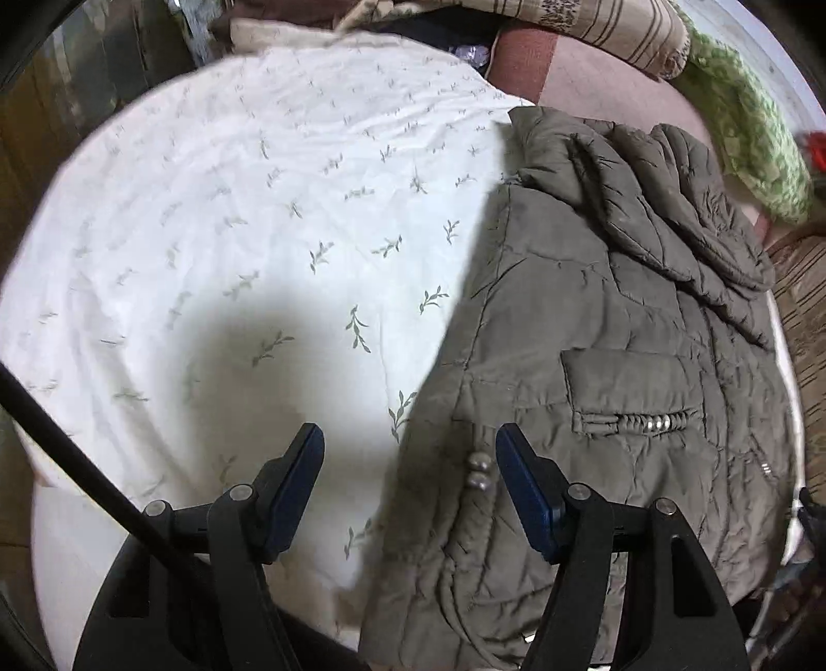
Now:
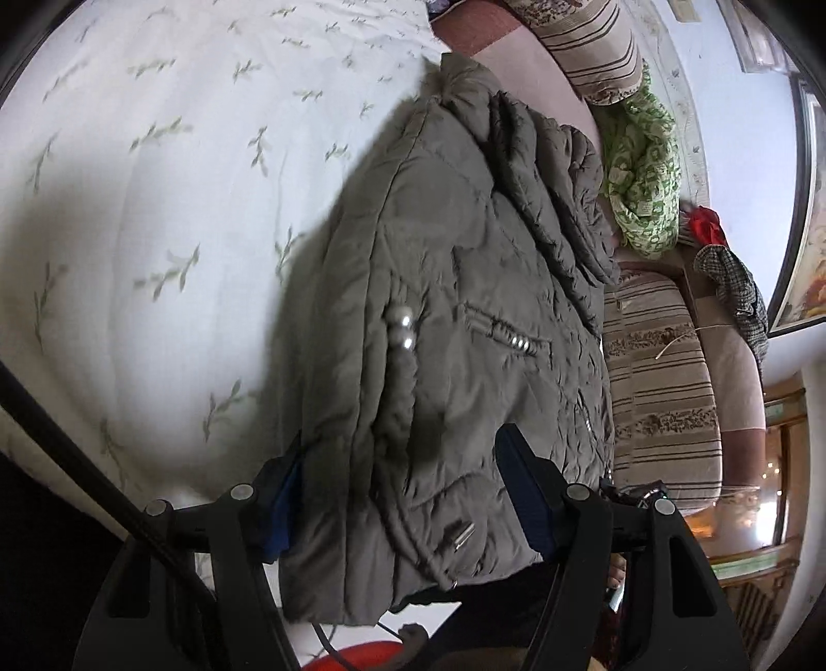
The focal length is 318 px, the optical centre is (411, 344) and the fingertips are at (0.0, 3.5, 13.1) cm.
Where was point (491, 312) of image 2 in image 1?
[612, 408]
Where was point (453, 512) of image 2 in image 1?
[538, 611]
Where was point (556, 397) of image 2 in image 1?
[709, 465]
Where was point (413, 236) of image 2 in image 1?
[503, 371]
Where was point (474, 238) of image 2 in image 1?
[589, 328]
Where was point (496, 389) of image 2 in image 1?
[612, 487]
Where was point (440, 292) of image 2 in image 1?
[541, 413]
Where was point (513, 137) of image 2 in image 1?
[602, 186]
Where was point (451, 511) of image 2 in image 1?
[535, 610]
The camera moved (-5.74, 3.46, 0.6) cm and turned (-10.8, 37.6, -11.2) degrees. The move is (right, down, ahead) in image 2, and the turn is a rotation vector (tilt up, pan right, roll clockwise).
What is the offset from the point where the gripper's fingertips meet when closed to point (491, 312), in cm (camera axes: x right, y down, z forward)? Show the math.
Same point in image 1: (612, 408)
Lens distortion: too large to triangulate
Depth ≈ 19.0 cm
Right of the camera = (x - centre x) · depth / focal length = (491 - 411) · 19.0 / 318 = 4.8 cm
Down from the camera = (y - centre y) · depth / focal length = (312 - 344) · 19.0 / 318 = -1.9 cm
From the fingertips = (right, down, depth) - fingertips = (4.8, -1.9, 19.0) - (0.0, 3.5, 13.1) = (4.8, -5.4, 5.9) cm
Is that point where the fingertips would close? no
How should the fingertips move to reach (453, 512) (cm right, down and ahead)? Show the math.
Same point in image 1: (538, 611)
Lens distortion: too large to triangulate
Depth ≈ 12.5 cm
Right of the camera ≈ 1.8 cm
Down from the camera ≈ 7.4 cm
From the fingertips = (right, down, depth) - fingertips = (1.8, 7.4, 12.5) - (0.0, 3.5, 13.1) = (1.8, 3.9, -0.6) cm
Is that point where the fingertips would close? no
